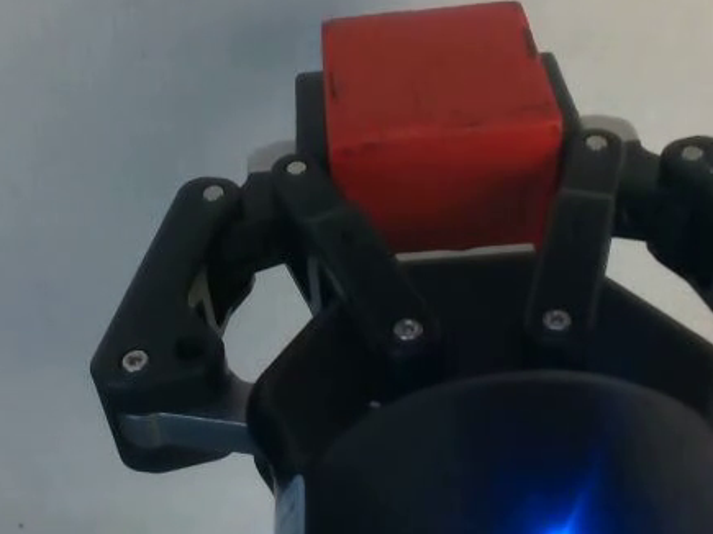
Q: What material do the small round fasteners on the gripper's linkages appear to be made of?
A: Silver-coloured metal
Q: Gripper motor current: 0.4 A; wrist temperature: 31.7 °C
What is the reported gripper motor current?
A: 0.4 A
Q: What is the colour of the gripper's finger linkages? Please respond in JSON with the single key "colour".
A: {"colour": "black"}
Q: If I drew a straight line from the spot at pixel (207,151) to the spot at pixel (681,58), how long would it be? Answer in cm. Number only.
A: 17.8
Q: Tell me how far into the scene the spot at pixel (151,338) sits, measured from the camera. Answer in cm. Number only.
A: 15.6
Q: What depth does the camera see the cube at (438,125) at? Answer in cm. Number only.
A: 17.9
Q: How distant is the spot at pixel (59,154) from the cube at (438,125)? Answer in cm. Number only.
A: 24.0
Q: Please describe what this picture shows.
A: A black robotic gripper holds a red block between its two fingers above a pale surface.
